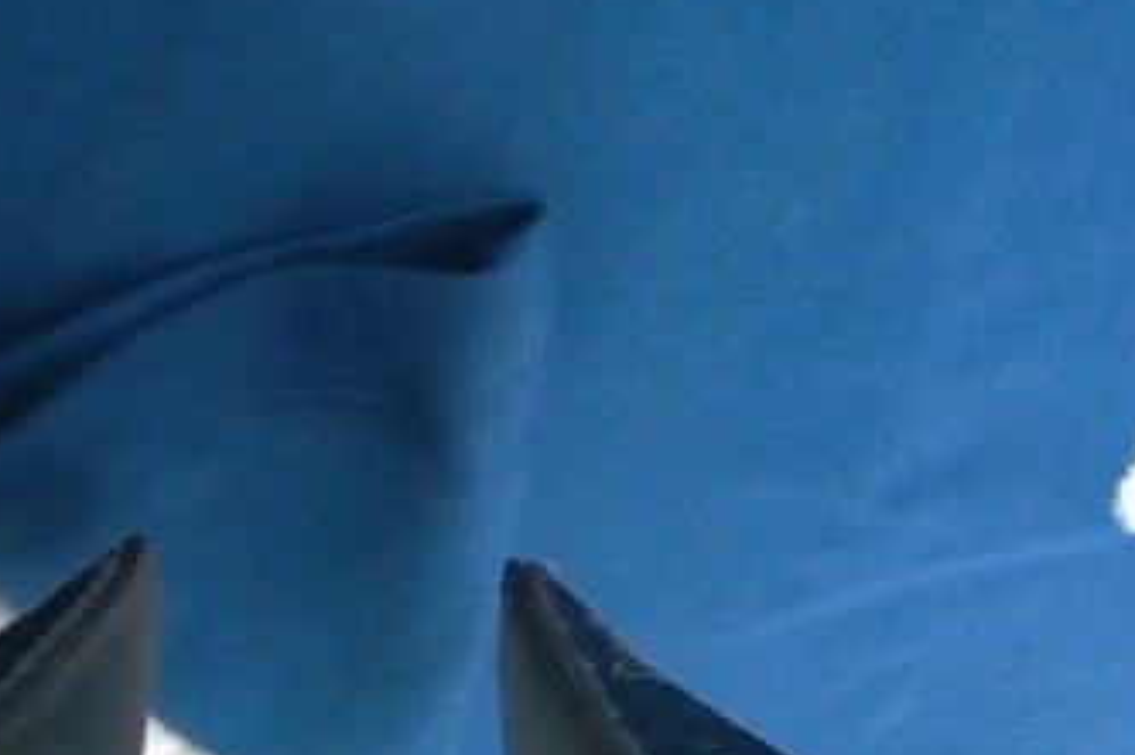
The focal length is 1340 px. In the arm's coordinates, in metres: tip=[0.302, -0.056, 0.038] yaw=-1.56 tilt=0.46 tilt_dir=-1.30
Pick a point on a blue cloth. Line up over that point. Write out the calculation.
Blue cloth: at (668, 100)
Going straight down, the gripper lands at: (248, 448)
Error right in the image ≈ 0.057 m
Error up in the image ≈ 0.032 m
Image right, in the arm's axes = (cos(yaw), sin(yaw)) = (cos(-1.56), sin(-1.56)) = (0.011, -1.000)
Image up, in the arm's axes = (-sin(yaw), cos(yaw)) = (1.000, 0.011)
Move = error right × image right + error up × image up = 0.057 × (0.011, -1.000) + 0.032 × (1.000, 0.011) = (0.033, -0.057) m
Target = tip + move = (0.302, -0.056) + (0.033, -0.057) = (0.335, -0.113) m
Length of the move = √(0.033² + (-0.057)²) = 0.066 m
Lined up already (within 0.02 m)? 0.066 ≥ 0.02, so no
